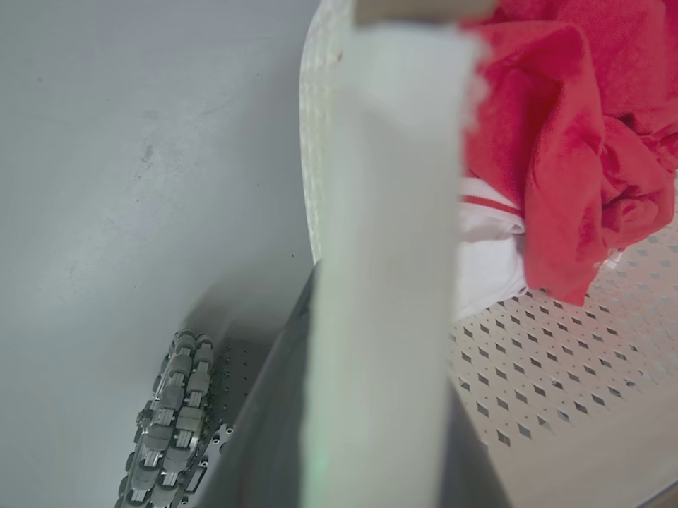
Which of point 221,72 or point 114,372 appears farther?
point 114,372

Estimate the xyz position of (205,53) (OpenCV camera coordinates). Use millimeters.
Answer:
(-128, -193, 331)

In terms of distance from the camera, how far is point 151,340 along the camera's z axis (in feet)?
1.437

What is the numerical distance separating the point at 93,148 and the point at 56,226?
92 mm

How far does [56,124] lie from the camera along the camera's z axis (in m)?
0.330

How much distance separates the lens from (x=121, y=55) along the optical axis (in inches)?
12.54

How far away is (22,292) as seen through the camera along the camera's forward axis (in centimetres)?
38.4

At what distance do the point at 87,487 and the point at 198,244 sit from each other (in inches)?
16.36

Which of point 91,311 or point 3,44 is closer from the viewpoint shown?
point 3,44

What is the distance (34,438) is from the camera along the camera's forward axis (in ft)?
1.507

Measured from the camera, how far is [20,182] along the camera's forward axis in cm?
34.3

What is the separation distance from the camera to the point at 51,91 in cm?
31.9

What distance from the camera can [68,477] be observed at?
1.624 ft

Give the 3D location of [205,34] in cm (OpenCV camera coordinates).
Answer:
(-12.7, -20.9, 32.6)

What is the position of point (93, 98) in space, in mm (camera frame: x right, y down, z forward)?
(-231, -147, 328)

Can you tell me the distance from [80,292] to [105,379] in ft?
0.409

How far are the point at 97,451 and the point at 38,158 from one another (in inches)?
15.50

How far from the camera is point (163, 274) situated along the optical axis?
411 millimetres

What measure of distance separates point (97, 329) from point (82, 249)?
102 mm

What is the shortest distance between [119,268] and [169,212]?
0.085m
